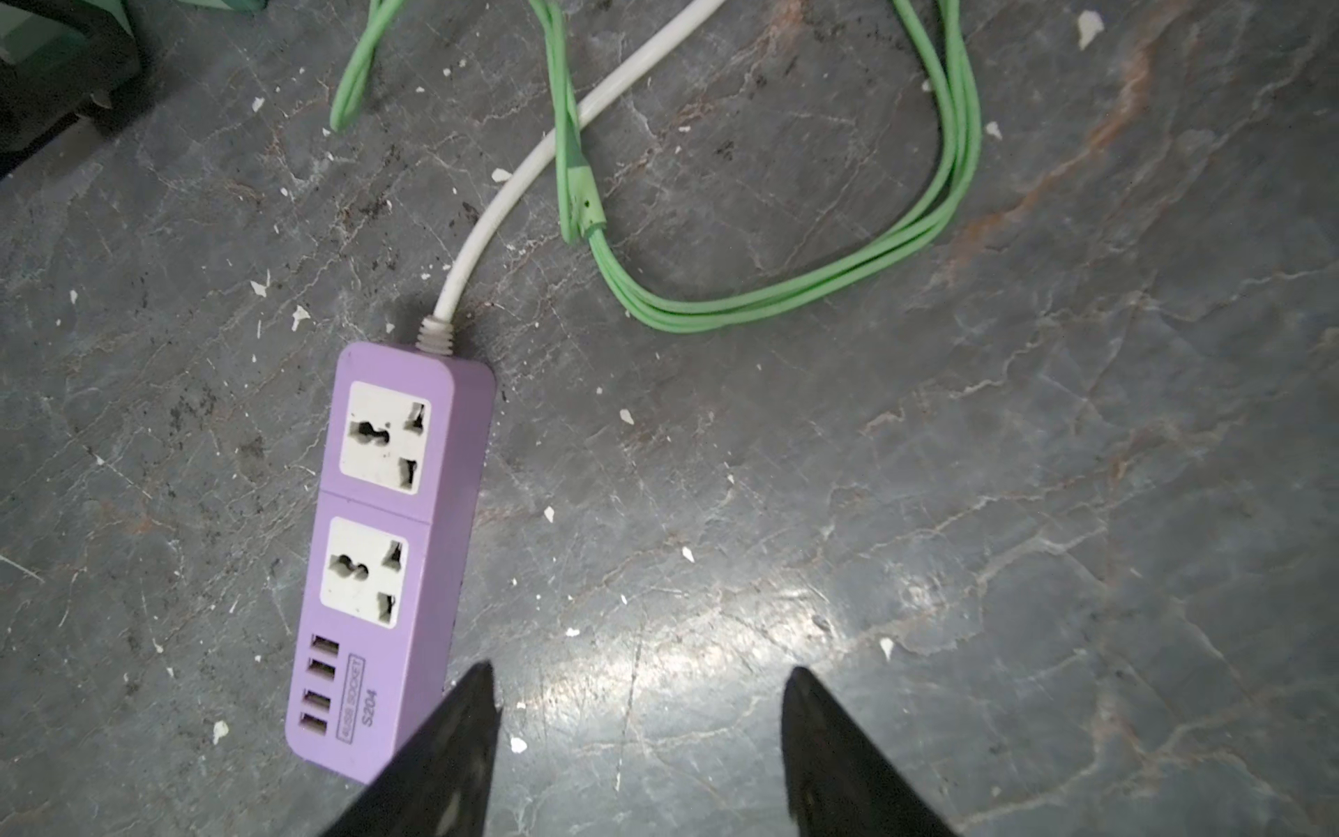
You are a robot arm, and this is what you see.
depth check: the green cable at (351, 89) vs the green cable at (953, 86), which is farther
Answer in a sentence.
Of the green cable at (351, 89) and the green cable at (953, 86), the more remote from the camera is the green cable at (351, 89).
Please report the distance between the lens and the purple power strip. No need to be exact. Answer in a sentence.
The purple power strip has a depth from the camera of 7 inches.
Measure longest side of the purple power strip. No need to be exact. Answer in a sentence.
The true length of the purple power strip, not its pixel size, is 6 inches.
